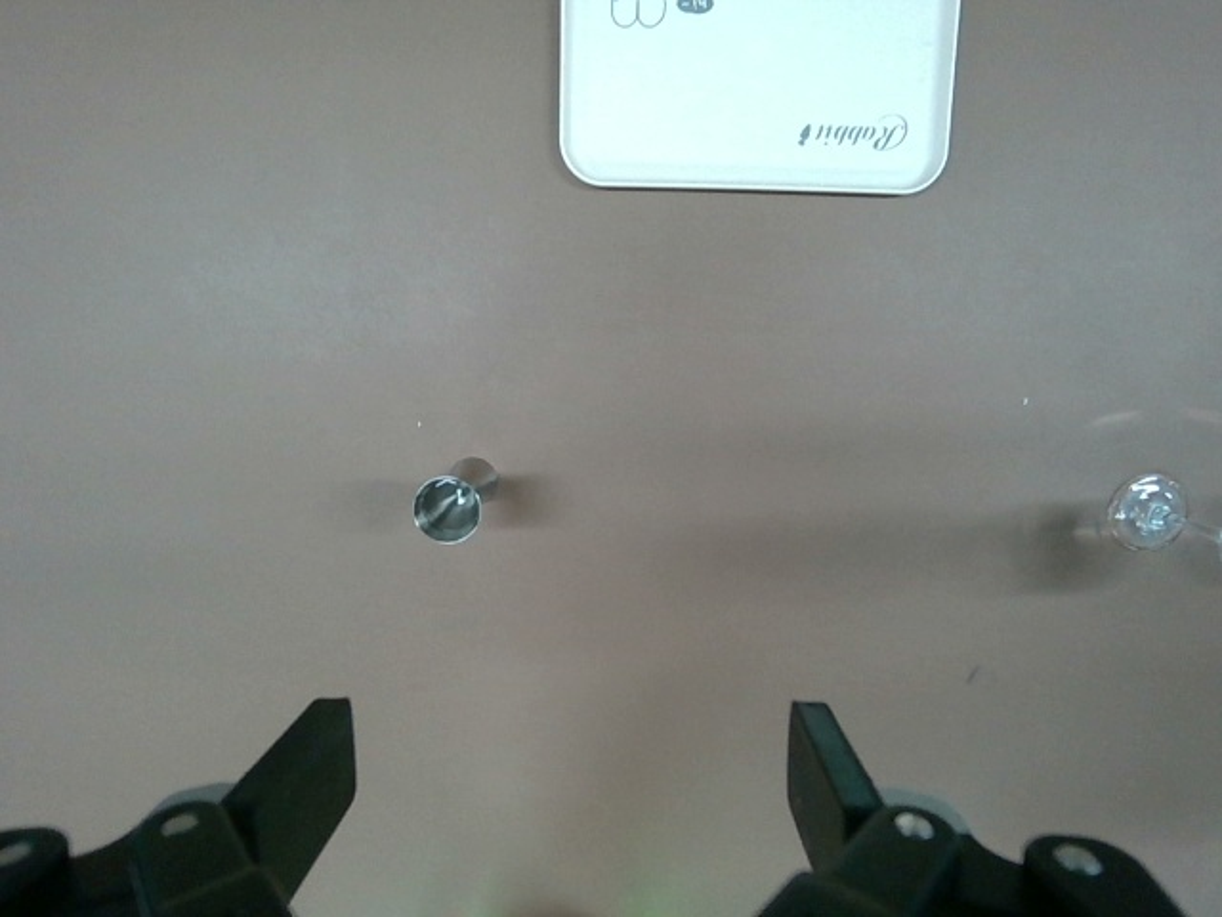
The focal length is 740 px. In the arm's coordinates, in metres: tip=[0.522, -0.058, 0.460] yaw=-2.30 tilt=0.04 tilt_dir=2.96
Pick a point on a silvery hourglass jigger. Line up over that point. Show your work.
Silvery hourglass jigger: pixel (451, 497)
Spot straight below the gripper: (594, 473)
Error right in the picture ≈ -0.099 m
Error up in the picture ≈ 0.000 m
Picture right, in the arm's axes = (cos(yaw), sin(yaw)) = (cos(-2.30), sin(-2.30)) = (-0.666, -0.746)
Picture up, in the arm's axes = (-sin(yaw), cos(yaw)) = (0.746, -0.666)
Move = error right · picture right + error up · picture up = -0.099 · (-0.666, -0.746) + 0.000 · (0.746, -0.666) = (0.066, 0.074) m
Target = tip + move = (0.522, -0.058) + (0.066, 0.074) = (0.588, 0.016) m
Distance to move = √(0.066² + 0.074²) = 0.099 m
Lined up to begin with (within 0.02 m)? 0.099 ≥ 0.02, so no
